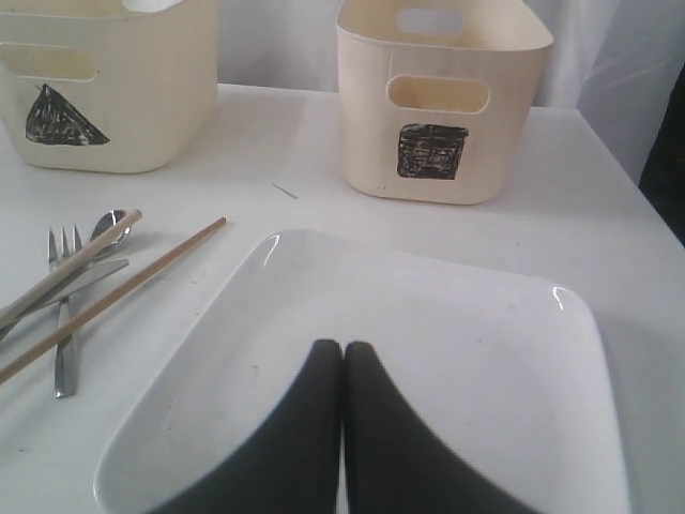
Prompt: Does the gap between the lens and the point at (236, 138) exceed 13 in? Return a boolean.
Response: true

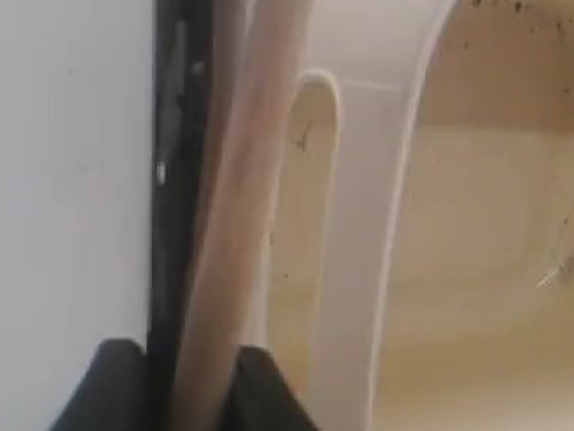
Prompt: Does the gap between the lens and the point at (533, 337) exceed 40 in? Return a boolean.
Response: false

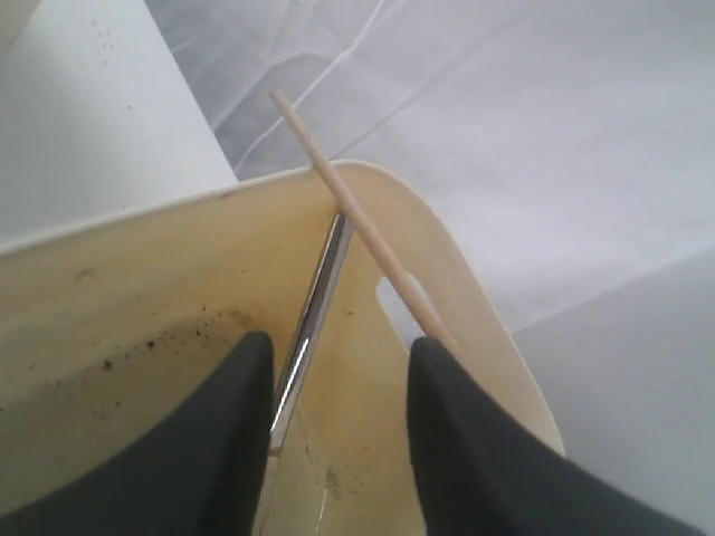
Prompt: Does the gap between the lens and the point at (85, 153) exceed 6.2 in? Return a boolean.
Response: true

